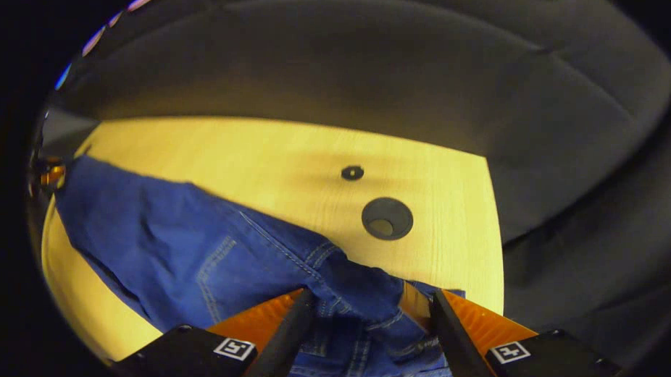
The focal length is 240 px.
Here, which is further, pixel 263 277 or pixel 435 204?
pixel 435 204

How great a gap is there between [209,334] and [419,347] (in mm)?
133

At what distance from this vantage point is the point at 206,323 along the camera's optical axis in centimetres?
15.0

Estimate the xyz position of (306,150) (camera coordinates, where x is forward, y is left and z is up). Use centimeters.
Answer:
(28.6, 3.7, 5.5)

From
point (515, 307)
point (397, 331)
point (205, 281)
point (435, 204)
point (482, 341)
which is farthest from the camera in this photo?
point (515, 307)

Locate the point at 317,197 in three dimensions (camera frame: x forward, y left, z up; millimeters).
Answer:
(254, 20, -11)

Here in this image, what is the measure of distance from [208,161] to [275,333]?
0.284 meters

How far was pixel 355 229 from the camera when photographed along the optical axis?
0.233 metres

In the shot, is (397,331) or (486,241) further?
(486,241)

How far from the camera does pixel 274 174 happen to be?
27.3 centimetres

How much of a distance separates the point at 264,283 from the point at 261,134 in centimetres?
22.5

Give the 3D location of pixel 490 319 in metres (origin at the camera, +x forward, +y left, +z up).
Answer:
(0.085, -0.080, -0.080)

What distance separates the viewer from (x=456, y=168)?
10.21 inches

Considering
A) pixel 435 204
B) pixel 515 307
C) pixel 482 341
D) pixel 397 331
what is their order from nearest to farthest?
pixel 482 341
pixel 397 331
pixel 435 204
pixel 515 307

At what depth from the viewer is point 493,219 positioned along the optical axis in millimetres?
223

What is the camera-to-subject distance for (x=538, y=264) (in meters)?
0.314

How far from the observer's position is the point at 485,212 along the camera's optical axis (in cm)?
22.9

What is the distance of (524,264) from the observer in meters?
0.348

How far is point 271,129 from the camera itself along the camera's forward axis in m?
0.310

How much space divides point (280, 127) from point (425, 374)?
1.152ft

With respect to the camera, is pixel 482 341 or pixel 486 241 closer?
pixel 482 341

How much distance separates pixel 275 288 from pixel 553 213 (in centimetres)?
46.5

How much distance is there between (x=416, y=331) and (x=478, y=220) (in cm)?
16.7
